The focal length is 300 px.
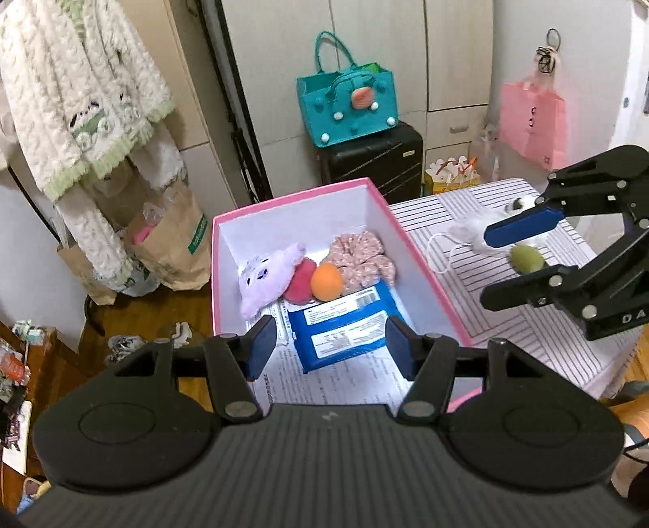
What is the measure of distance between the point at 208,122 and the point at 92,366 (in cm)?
116.9

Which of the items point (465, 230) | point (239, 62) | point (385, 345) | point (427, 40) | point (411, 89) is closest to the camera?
point (385, 345)

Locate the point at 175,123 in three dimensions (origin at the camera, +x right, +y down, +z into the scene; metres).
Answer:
(-0.584, -0.490, 0.985)

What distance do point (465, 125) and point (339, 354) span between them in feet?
4.173

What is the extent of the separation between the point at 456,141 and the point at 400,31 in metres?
0.596

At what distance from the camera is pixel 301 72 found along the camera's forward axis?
888 mm

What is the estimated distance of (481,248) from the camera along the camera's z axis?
15.87 inches

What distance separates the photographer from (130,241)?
950 millimetres

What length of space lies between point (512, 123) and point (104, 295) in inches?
72.44

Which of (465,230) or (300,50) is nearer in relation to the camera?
(465,230)

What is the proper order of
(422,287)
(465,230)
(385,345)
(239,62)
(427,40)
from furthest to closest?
(427,40) > (239,62) > (465,230) > (385,345) > (422,287)

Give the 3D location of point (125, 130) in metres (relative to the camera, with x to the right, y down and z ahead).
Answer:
(-0.571, -0.340, 0.664)

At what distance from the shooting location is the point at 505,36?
0.843 metres

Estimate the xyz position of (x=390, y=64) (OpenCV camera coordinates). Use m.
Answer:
(0.230, -0.677, 0.936)

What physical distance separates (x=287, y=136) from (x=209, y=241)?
1.655ft

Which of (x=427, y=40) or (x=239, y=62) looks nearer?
(x=239, y=62)

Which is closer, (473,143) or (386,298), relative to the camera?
(386,298)

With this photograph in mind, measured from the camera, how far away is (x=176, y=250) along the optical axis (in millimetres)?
963

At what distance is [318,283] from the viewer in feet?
1.174

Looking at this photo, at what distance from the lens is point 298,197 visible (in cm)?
37.6

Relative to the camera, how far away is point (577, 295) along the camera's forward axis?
106mm

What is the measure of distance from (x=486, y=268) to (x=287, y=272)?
0.924 ft

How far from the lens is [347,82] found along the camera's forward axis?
0.788 m
